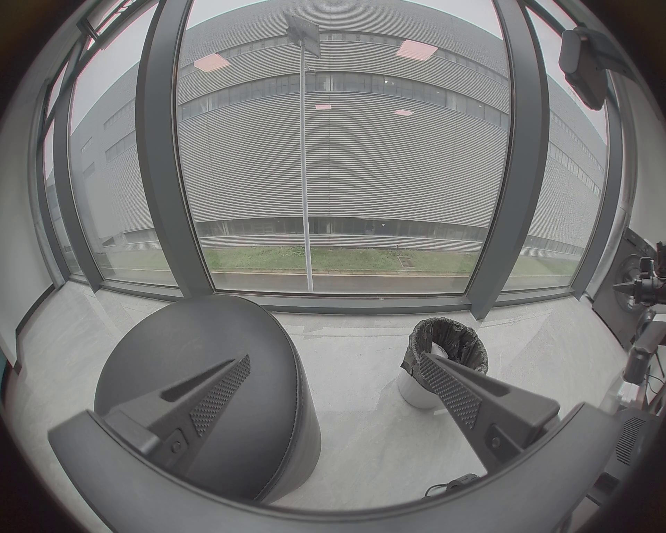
Distance between point (329, 365) and point (466, 211) please
Report lengths in m. Just the number.
0.852

Point (331, 318) from point (318, 398), distance? Report lengths in m. Just the number.
0.365

how far between point (482, 257) and point (325, 261)
Report lengths in m. Just the number.
0.784

More than 1 meter between the camera and point (466, 211)?
No.

Determine whether point (331, 318) or point (318, 398) is closer to the camera.
point (318, 398)

From this vantage point, how far off is point (325, 261)? Report lengths in m. Just the number.
0.788

Guess how far point (329, 365) is from the lens. Report lengths in m. Just the number.
0.609

i need the depth for point (233, 263)
Report lengths in m. Just the number.
0.798

